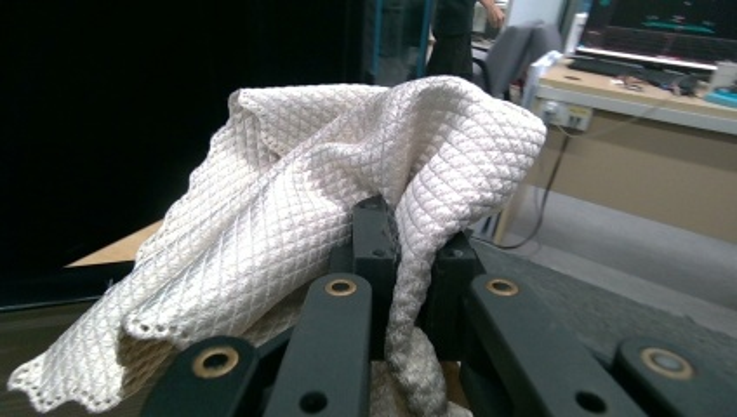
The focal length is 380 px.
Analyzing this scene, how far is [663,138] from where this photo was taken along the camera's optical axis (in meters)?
1.206

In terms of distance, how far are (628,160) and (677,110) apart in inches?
7.86

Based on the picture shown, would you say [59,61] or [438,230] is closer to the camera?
[438,230]

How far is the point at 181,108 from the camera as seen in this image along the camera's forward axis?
1.266m

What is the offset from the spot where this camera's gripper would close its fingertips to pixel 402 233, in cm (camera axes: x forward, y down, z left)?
(-2.3, -0.3, 0.1)

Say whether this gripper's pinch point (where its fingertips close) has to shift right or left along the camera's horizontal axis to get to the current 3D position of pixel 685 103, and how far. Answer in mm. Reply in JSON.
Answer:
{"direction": "right", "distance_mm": 966}

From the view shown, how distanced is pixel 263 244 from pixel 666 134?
149.9cm

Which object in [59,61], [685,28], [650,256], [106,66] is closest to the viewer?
[59,61]

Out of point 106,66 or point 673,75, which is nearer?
point 106,66

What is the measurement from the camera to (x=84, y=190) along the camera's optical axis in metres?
1.039

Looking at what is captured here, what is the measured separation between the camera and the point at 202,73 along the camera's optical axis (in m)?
1.304

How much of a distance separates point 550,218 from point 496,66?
1728 mm

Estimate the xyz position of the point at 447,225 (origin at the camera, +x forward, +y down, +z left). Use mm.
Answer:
(84, 3, -18)

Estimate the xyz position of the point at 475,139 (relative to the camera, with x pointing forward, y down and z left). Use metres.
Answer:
(0.088, -0.016, -0.025)

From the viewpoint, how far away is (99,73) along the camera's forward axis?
101.2cm

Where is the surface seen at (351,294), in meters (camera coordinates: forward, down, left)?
(0.071, 0.016, 0.003)

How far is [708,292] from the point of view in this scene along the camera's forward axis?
1502mm

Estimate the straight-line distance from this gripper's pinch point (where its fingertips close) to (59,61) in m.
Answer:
1.175

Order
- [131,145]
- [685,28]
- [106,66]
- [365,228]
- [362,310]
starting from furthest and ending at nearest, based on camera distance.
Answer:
[685,28], [131,145], [106,66], [365,228], [362,310]

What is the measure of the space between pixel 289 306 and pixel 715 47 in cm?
188.0

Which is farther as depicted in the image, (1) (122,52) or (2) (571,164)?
(2) (571,164)

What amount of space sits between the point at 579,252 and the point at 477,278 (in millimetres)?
1864

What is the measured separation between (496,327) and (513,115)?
0.165 ft

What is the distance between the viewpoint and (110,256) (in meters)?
0.547

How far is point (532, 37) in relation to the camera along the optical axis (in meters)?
3.189

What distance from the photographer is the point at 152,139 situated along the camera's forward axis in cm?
119.8

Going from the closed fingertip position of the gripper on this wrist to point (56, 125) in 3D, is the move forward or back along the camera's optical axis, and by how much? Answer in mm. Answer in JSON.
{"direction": "forward", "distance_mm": 840}
